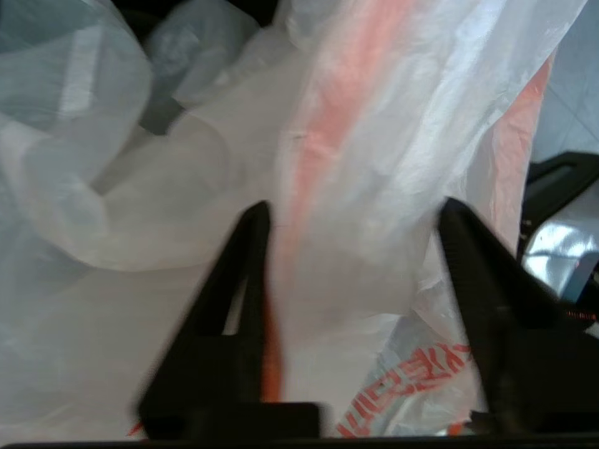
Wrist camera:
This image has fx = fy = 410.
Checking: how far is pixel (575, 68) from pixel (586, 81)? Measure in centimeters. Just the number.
3.8
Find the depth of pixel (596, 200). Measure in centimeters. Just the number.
36.2
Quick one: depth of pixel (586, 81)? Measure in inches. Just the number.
26.9
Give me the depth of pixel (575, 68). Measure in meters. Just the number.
0.666
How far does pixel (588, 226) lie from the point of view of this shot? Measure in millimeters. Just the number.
359
